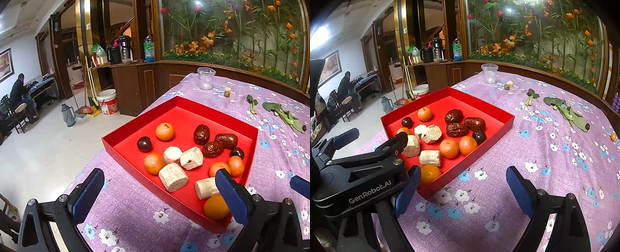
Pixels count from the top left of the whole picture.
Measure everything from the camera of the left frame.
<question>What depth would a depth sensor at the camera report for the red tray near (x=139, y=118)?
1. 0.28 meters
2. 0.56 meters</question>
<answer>1. 0.28 meters</answer>
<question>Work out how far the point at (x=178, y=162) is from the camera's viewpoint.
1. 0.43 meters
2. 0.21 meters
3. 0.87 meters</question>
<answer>2. 0.21 meters</answer>
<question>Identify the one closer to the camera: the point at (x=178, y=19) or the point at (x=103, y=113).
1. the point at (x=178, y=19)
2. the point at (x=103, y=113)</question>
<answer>1. the point at (x=178, y=19)</answer>
